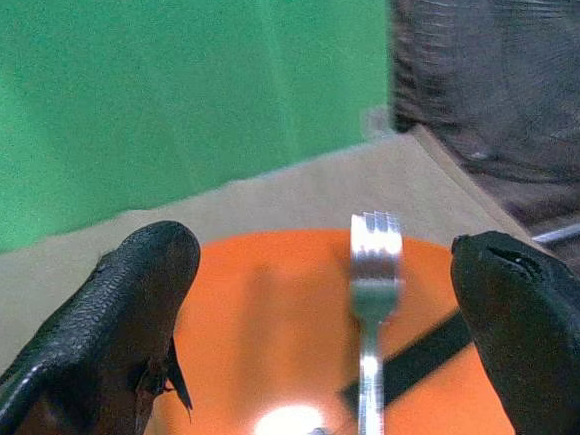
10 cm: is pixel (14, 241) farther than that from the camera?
Yes
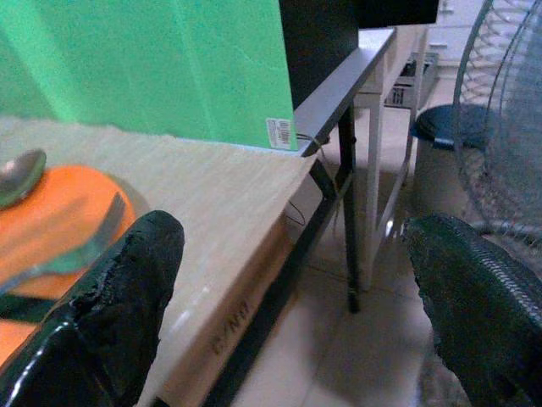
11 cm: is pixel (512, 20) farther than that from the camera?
Yes
